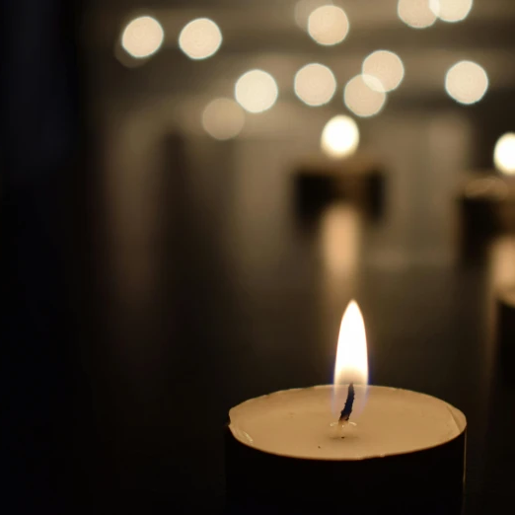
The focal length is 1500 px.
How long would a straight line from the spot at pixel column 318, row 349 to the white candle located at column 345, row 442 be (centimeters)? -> Approx. 9.2 cm.
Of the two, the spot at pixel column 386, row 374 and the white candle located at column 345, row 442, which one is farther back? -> The spot at pixel column 386, row 374.
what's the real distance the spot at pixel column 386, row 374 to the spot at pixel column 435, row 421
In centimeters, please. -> Approx. 6.8 cm.
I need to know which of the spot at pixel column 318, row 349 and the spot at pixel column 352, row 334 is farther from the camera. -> The spot at pixel column 318, row 349.
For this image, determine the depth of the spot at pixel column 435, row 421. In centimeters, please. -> Approx. 25.3 cm.
